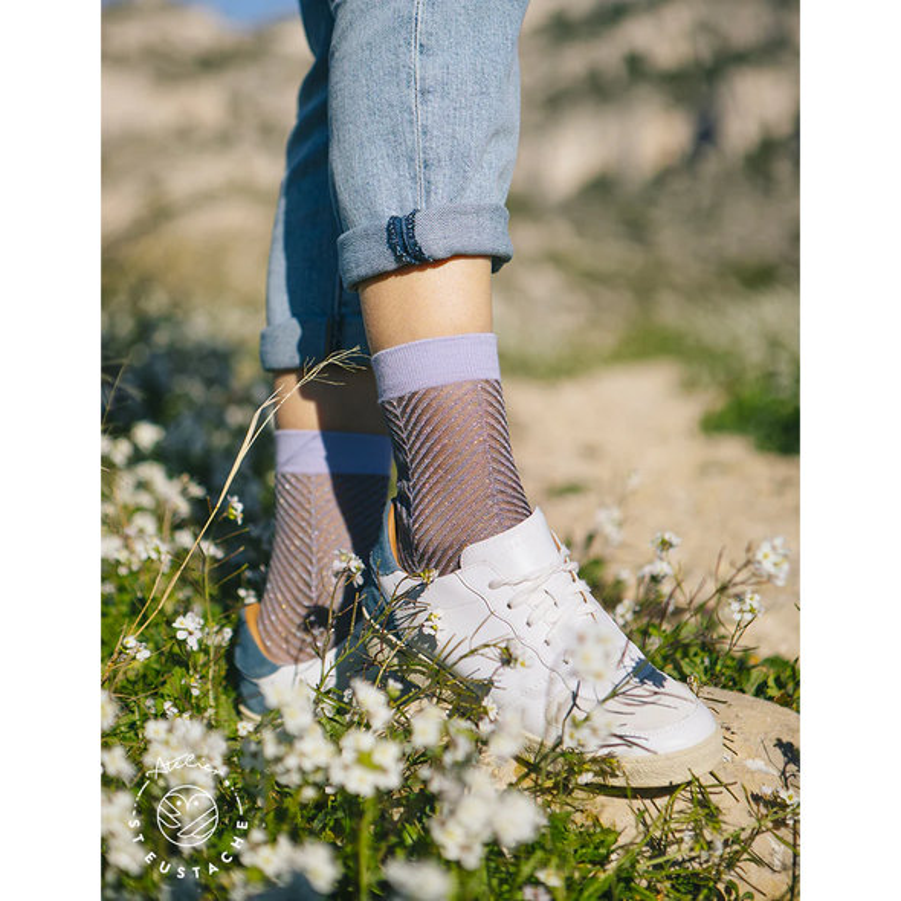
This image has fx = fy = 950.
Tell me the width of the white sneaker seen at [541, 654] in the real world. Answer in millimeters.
96 millimeters
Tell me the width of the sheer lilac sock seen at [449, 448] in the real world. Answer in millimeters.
73 millimeters
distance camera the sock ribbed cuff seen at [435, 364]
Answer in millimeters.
597 millimeters
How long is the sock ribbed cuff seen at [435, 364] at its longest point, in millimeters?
78 millimeters
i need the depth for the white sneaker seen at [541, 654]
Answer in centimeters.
58.7 centimeters
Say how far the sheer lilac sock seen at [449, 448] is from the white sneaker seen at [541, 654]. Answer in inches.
5.6 inches
